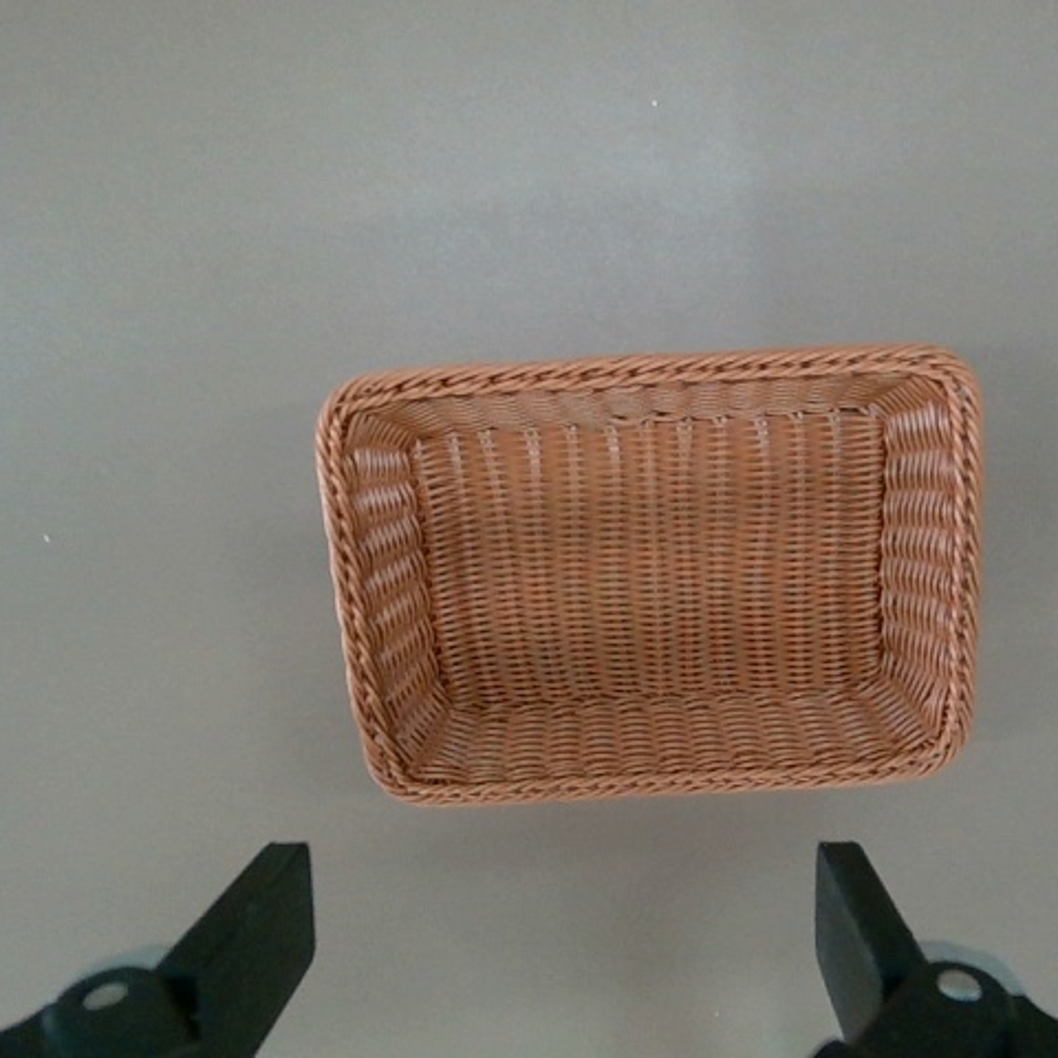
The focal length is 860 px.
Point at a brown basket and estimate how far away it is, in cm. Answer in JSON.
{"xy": [629, 574], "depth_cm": 51.3}
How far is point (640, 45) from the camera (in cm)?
45.4
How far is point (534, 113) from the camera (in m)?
0.461
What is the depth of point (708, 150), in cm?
46.5
